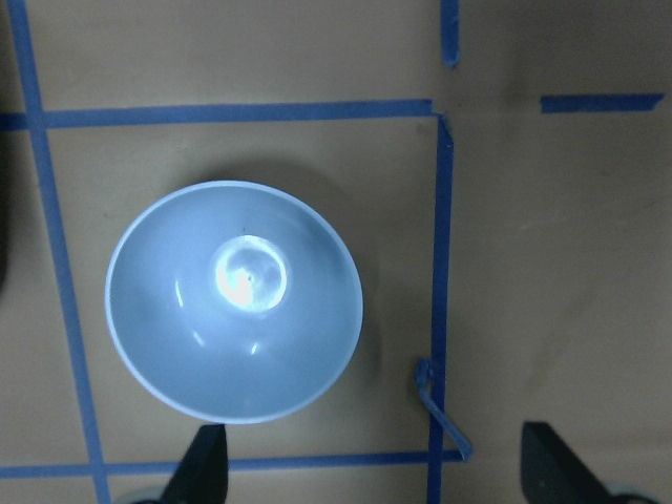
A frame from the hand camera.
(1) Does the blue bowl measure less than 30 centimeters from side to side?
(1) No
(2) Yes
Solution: (2) Yes
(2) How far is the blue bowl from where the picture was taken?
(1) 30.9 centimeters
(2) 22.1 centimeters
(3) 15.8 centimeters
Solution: (1) 30.9 centimeters
